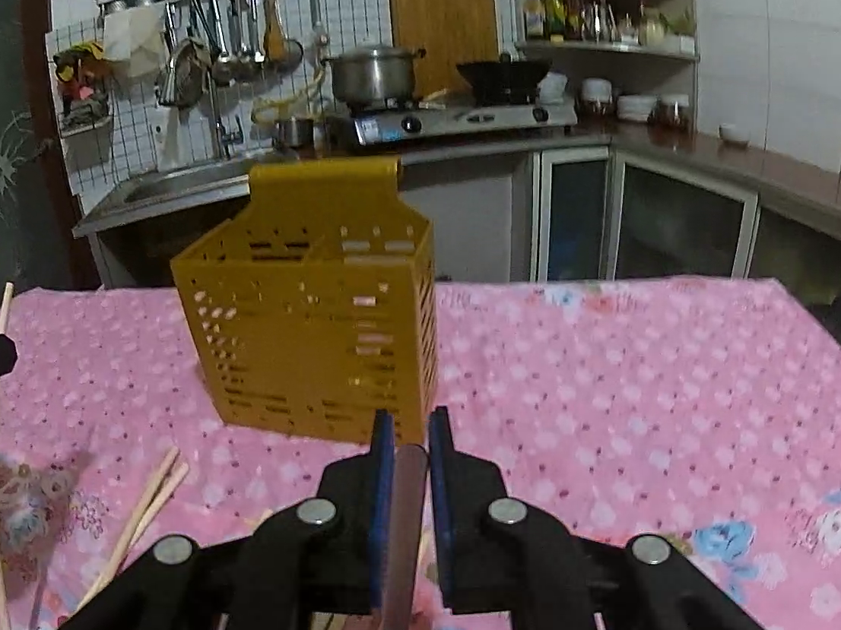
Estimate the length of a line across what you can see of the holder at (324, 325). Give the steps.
Actual span ≈ 18.2 cm
Edges: (299, 163), (308, 436)
Apparent span = √((308 − 299)² + (436 − 163)²) = 273 px
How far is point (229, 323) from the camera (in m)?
0.269
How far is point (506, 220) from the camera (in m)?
1.375
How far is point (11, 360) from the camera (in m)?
0.162
